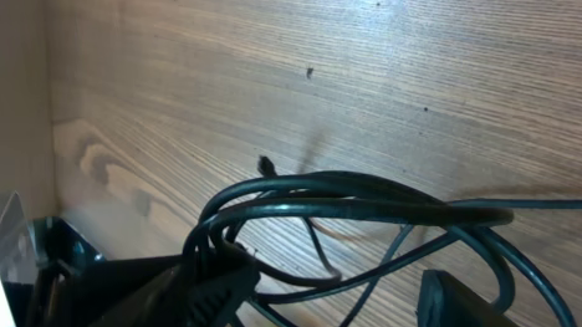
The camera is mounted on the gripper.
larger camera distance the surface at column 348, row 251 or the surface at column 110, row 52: surface at column 110, row 52
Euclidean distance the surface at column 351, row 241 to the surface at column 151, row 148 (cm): 32.6
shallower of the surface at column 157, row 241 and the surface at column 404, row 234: surface at column 404, row 234
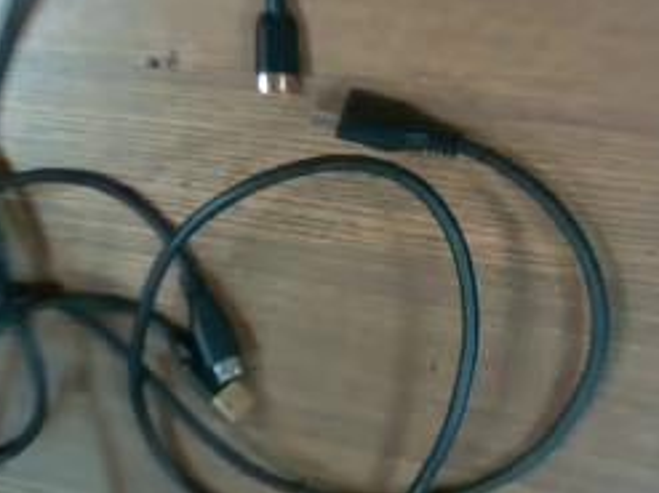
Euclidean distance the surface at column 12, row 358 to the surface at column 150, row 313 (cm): 6.9
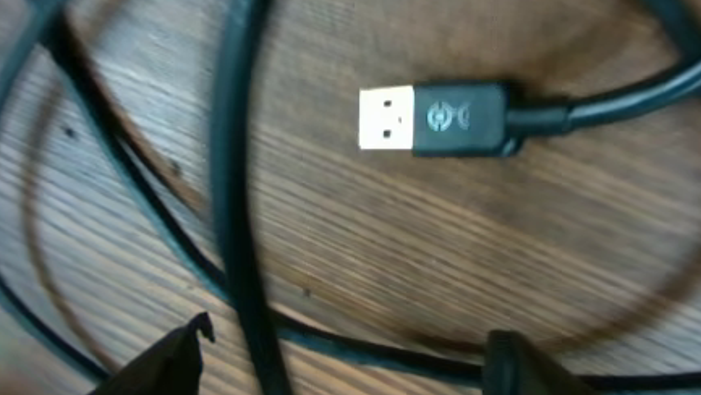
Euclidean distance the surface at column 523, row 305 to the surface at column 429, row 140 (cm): 4.9
